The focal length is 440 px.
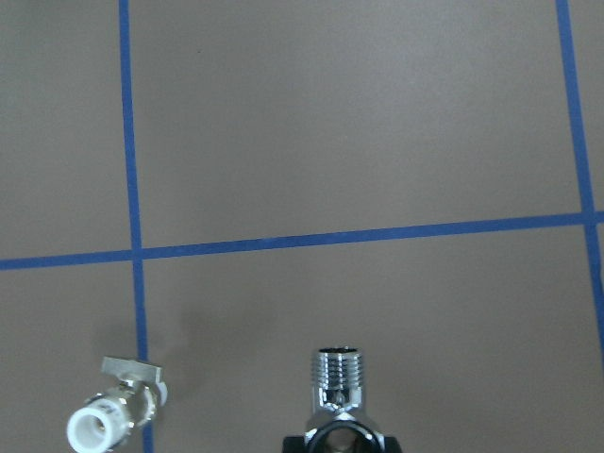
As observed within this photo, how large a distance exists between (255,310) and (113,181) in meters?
0.183

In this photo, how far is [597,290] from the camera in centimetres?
35.2

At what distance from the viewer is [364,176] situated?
383mm

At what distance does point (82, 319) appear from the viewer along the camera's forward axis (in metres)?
0.409

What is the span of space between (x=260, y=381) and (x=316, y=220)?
0.150 metres

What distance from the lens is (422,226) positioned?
1.222 ft

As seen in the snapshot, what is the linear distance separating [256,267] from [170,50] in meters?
0.223

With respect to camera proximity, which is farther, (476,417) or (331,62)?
(331,62)

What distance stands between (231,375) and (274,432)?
0.061 metres

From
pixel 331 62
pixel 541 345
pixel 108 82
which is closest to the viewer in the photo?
pixel 541 345

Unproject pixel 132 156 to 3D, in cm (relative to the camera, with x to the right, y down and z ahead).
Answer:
(-16.1, -6.5, 41.3)

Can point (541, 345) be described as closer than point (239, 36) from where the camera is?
Yes

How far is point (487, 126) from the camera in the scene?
1.220 feet

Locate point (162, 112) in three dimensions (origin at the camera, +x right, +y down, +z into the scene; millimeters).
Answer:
(-132, -106, 412)

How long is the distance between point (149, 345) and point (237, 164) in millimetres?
184

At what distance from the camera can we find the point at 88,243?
0.413 metres

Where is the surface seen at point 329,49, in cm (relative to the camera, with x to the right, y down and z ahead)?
(2.5, -15.9, 39.4)

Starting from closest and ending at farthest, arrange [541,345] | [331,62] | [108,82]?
[541,345] → [331,62] → [108,82]

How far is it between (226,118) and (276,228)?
0.370ft

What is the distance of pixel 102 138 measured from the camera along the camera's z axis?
0.418 meters

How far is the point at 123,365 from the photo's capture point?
1.145ft

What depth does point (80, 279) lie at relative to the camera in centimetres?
41.1

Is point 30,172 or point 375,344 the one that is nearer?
point 375,344
